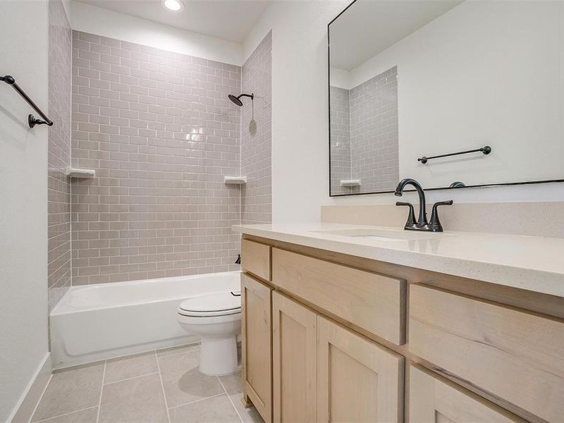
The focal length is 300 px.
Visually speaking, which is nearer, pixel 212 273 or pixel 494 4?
pixel 494 4

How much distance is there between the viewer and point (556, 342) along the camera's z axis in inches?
15.9

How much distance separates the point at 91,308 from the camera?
2.16 meters

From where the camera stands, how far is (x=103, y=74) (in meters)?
2.70

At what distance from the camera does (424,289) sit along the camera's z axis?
593 millimetres

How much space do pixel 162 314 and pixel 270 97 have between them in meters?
1.94

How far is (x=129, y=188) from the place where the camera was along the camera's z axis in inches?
110

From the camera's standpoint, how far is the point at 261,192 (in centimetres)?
273

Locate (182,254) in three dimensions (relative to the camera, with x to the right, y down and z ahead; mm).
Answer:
(-975, 425, 2982)

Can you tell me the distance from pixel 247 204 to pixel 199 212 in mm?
487

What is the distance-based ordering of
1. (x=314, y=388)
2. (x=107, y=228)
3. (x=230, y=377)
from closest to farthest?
(x=314, y=388) < (x=230, y=377) < (x=107, y=228)

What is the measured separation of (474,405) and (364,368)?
288 millimetres

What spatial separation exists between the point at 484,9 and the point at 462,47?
0.13 meters

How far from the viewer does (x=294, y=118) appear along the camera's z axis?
216cm

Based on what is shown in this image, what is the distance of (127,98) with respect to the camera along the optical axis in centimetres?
278

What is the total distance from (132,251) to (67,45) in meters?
1.76

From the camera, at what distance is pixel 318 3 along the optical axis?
6.22ft

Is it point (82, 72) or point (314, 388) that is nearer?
point (314, 388)

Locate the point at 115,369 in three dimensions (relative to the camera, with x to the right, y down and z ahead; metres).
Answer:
(-1.11, 1.05, 2.05)

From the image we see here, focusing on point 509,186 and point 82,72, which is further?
point 82,72

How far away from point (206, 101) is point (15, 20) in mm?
1726

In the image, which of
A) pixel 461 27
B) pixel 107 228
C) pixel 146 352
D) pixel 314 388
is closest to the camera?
pixel 314 388

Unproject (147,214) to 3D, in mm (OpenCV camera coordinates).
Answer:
(-1256, 30, 2867)
